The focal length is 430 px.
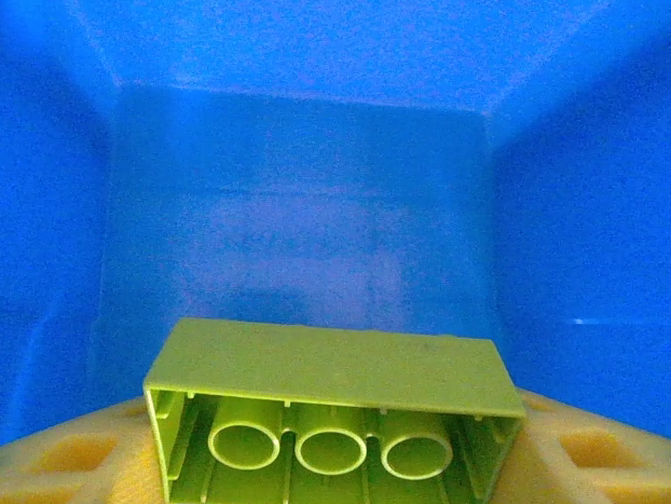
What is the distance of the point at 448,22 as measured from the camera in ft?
0.369

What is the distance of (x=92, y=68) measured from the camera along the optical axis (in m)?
0.114

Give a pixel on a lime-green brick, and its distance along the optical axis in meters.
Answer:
(332, 409), 0.075 meters

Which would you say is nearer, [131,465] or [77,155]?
[131,465]

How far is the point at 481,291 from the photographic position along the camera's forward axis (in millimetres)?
141

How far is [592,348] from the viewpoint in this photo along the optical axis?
10.8 cm

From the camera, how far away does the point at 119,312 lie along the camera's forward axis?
0.119m

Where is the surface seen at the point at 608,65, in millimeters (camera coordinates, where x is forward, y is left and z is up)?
(106, -68, 46)

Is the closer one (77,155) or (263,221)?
(77,155)

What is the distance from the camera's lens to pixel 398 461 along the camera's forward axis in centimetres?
8.1

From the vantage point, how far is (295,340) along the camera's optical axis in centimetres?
7.7

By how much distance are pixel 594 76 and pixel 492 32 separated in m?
0.029

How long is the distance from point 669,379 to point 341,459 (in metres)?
0.071

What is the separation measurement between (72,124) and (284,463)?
9.7cm

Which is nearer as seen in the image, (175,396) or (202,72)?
(175,396)

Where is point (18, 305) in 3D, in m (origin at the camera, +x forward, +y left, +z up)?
(0.087, 0.067, -0.011)

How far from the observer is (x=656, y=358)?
9.2 centimetres

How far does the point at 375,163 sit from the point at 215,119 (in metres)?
0.054
